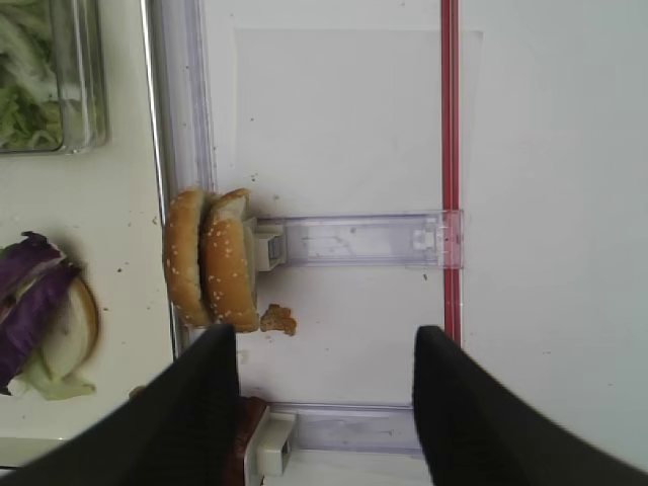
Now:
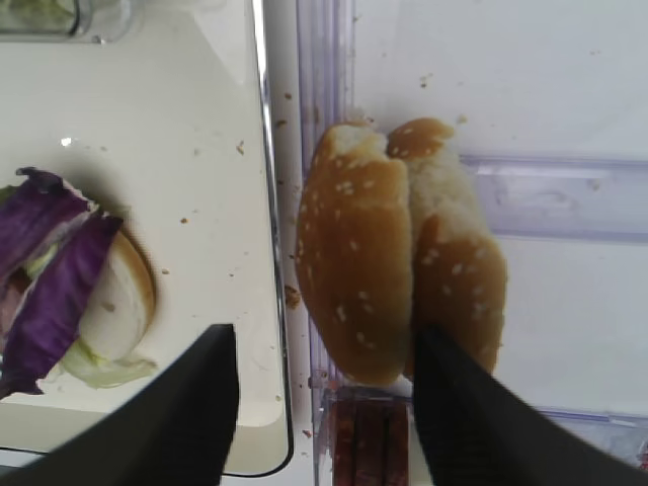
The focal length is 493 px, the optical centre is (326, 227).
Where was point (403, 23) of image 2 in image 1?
[238, 148]
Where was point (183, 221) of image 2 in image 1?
[119, 270]
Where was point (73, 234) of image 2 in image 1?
[48, 271]
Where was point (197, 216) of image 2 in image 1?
[128, 266]
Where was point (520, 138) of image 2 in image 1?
[308, 205]
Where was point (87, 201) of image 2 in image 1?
[59, 251]
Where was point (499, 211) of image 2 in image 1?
[305, 250]
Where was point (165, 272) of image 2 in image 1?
[105, 309]
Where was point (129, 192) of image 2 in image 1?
[87, 253]
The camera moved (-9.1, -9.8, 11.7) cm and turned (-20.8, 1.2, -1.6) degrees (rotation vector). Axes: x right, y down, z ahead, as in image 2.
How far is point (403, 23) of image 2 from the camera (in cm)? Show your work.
Same point in image 1: (238, 148)
Lens distortion: small
Without the rotation = (238, 148) rotated by (20.8, -1.2, 1.6) degrees = (219, -61)
Parallax in x = 219 - 403 = -184 px
Pixels from centre = 219 - 326 = -107 px
Depth = (focal length × move right - pixels from centre × move ahead) / parallax = (493 × (-9.1) - (-107) × 11.7) / (-184) = (-4486.3 - (-1251.9)) / (-184) = -3234.4 / (-184) = 17.6 cm
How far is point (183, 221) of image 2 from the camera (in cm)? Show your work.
Same point in image 1: (119, 270)
Lens distortion: small
Without the rotation = (119, 270) rotated by (20.8, -1.2, 1.6) degrees = (100, 81)
Parallax in y = 81 - 221 = -140 px
Pixels from centre = 81 - 227 = -146 px
Depth = (focal length × move down - pixels from centre × move ahead) / parallax = (493 × (-9.8) - (-146) × 11.7) / (-140) = (-4831.4 - (-1708.2)) / (-140) = -3123.2 / (-140) = 22.3 cm
